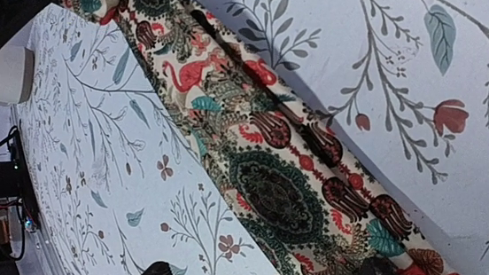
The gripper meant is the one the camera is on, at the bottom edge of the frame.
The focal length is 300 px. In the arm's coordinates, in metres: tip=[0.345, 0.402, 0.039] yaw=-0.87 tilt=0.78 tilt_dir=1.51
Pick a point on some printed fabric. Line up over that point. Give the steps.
Printed fabric: pixel (314, 210)
Going straight down, the gripper lands at: (289, 259)
Offset right in the picture ~ 0.010 m
Offset up in the picture ~ 0.020 m
Picture right, in the arm's axes = (cos(yaw), sin(yaw)) = (cos(-0.87), sin(-0.87)) = (0.645, -0.764)
Picture up, in the arm's axes = (-sin(yaw), cos(yaw)) = (0.764, 0.645)
Move = offset right * picture right + offset up * picture up = 0.010 * (0.645, -0.764) + 0.020 * (0.764, 0.645) = (0.022, 0.005) m
New position = tip + move = (0.345, 0.402) + (0.022, 0.005) = (0.367, 0.407) m
Length of the move = sqrt(0.022**2 + 0.005**2) = 0.023 m
Lined up before the move (within 0.02 m)? 0.023 >= 0.02, so no
